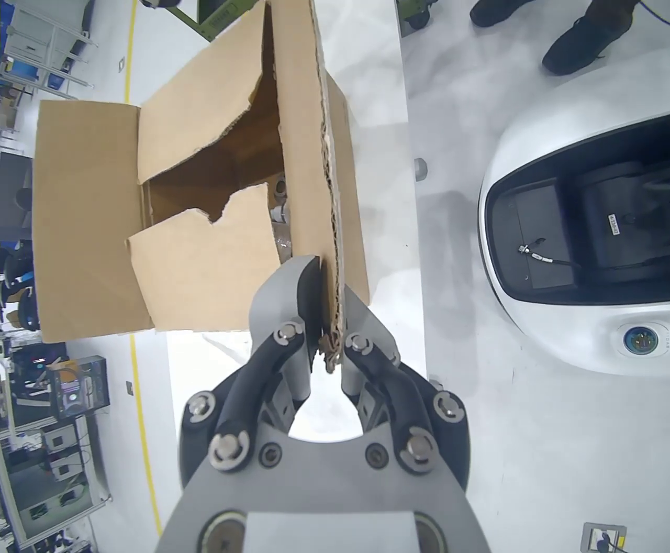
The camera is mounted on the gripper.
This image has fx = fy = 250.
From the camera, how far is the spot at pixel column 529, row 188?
538 mm.
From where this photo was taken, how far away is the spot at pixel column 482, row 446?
796 mm.
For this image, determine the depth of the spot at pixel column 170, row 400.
1728 mm.
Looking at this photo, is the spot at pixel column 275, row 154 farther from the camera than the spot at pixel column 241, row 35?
Yes.
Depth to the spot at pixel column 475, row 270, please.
805 mm.
